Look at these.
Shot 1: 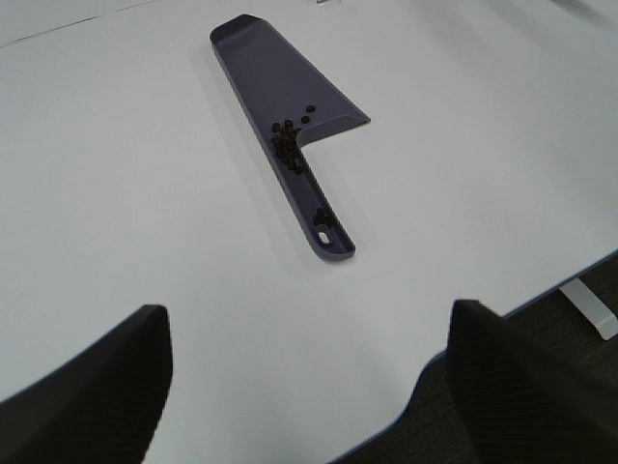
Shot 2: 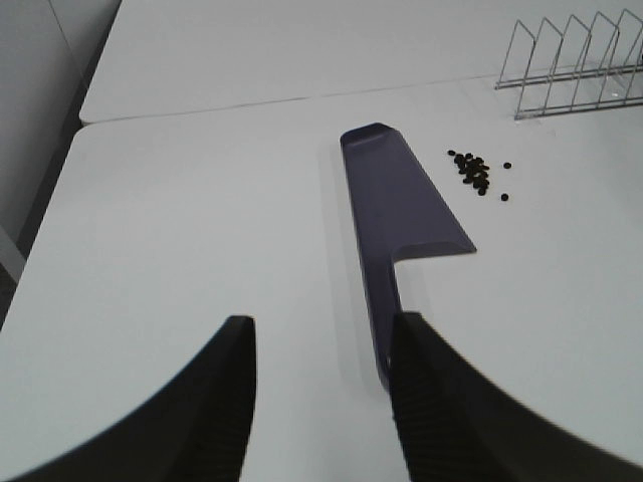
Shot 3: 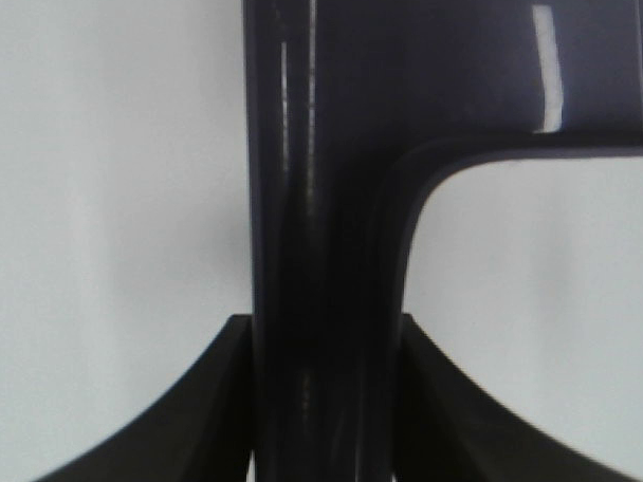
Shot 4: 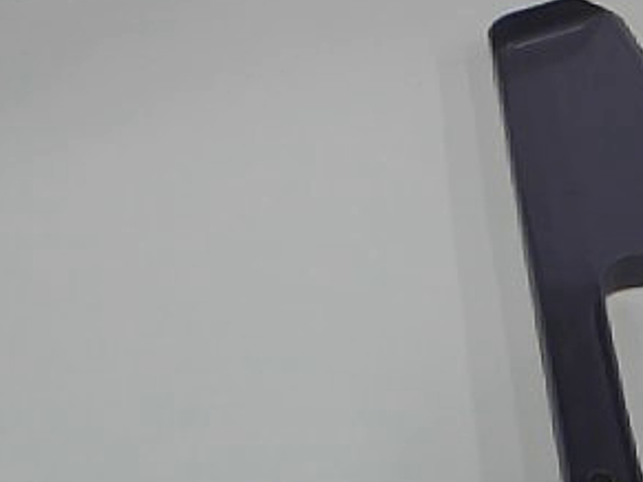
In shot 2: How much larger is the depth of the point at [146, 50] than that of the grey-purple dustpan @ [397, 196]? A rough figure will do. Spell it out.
twenty centimetres
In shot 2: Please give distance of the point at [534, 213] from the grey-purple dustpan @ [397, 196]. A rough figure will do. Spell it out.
eleven centimetres
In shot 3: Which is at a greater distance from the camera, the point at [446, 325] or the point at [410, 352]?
the point at [446, 325]
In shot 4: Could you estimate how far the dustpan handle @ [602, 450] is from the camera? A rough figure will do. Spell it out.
thirty-four centimetres
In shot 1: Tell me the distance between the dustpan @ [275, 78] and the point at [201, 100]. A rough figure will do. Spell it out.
nine centimetres
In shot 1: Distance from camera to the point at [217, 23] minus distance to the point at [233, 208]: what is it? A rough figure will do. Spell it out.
fourteen centimetres
